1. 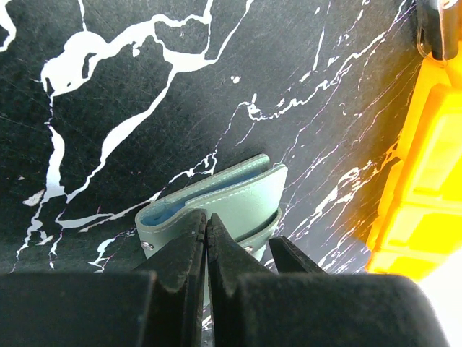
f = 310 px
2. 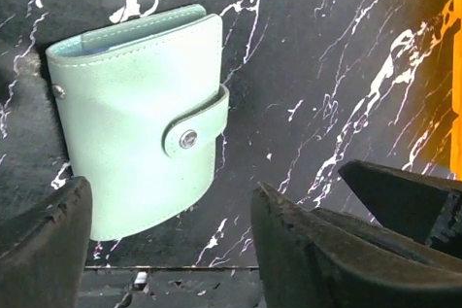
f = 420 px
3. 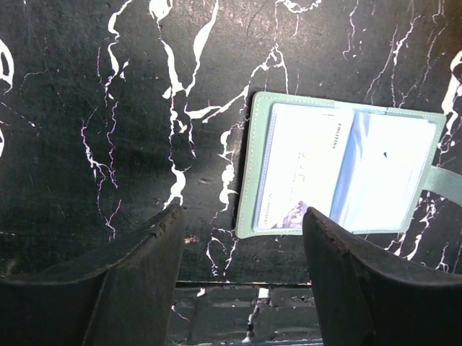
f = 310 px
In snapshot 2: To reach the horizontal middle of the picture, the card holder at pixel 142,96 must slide right.
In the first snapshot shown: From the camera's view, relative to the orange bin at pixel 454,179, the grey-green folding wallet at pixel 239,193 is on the left.
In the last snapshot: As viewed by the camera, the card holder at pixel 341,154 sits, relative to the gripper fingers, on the right.
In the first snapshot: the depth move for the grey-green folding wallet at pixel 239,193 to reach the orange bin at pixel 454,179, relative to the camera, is farther
